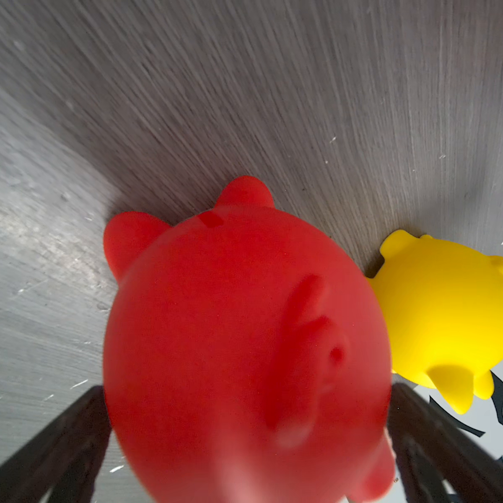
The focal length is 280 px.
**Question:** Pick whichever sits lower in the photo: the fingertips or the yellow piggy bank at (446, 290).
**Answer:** The fingertips are lower in the photo.

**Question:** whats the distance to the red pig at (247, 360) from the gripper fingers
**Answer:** About 3.3 centimetres.

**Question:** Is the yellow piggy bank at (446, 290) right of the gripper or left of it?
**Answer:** Right, that's it.

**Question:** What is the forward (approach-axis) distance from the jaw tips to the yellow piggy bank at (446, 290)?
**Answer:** 9.9 centimetres along the approach axis.

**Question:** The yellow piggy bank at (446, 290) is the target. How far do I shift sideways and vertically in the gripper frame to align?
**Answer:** Move 14.2 centimetres to the right and 2.9 centimetres down.

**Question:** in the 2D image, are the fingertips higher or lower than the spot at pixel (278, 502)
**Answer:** In the 2D image, the fingertips appear higher than the spot at pixel (278, 502).

